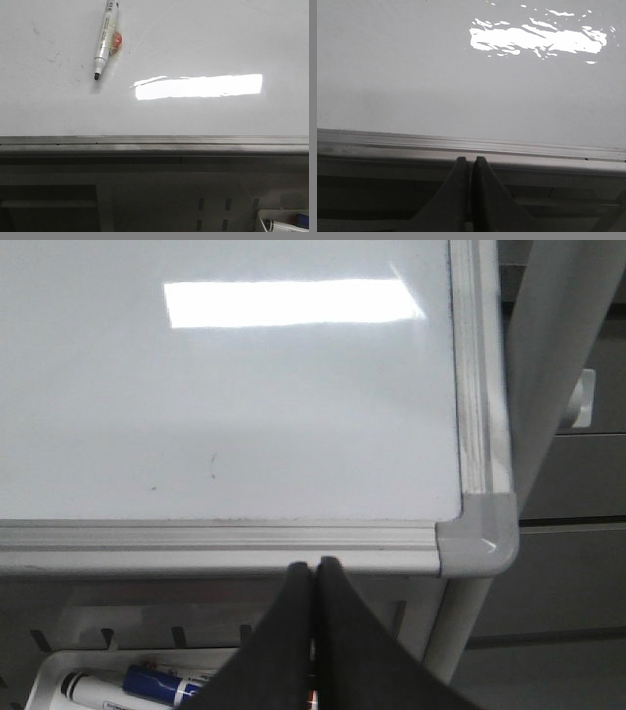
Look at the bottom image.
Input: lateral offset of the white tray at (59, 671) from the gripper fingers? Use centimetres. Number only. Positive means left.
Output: 15.9
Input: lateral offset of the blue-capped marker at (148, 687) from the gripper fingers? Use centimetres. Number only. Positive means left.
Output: 10.1
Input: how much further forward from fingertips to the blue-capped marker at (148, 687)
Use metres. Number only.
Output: 0.130
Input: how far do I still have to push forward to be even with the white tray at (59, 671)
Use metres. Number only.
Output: 0.141
